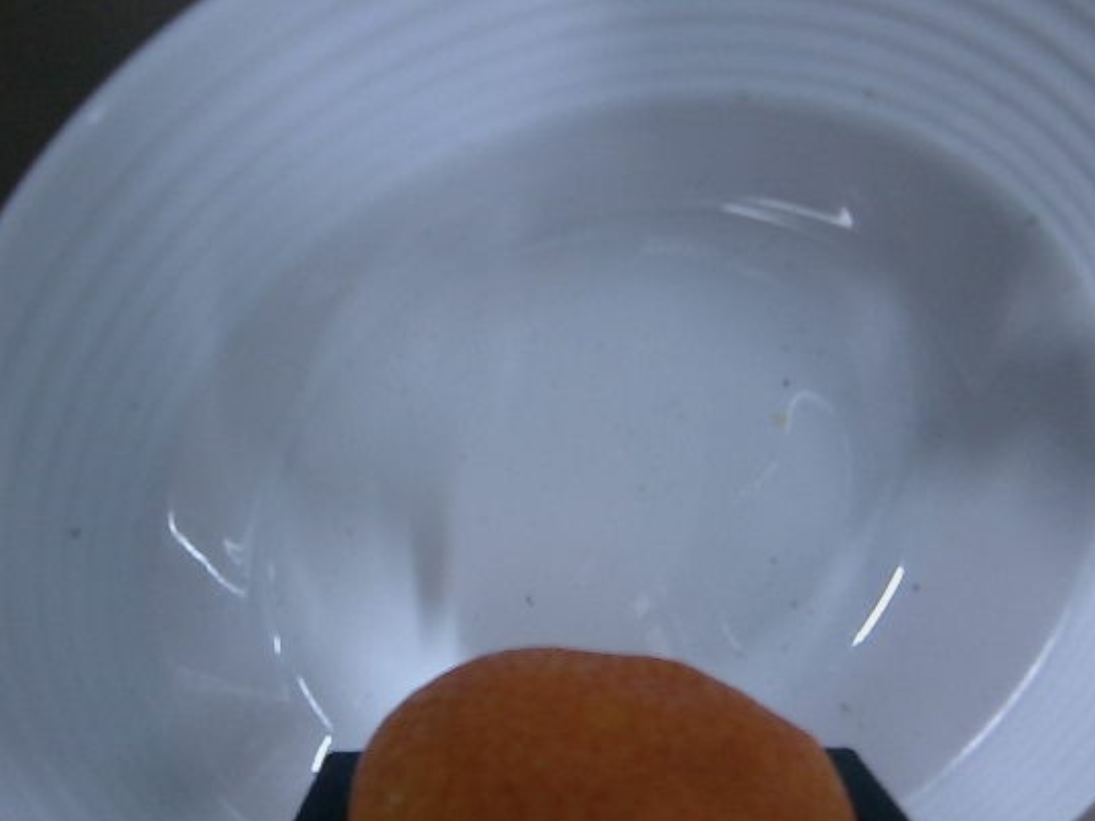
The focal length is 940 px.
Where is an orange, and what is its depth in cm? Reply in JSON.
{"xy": [551, 791], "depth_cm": 11.1}
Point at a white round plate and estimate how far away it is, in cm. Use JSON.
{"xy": [447, 313], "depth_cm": 13.9}
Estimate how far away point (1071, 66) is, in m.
0.137
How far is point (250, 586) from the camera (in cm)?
16.0
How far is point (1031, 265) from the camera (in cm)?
15.2
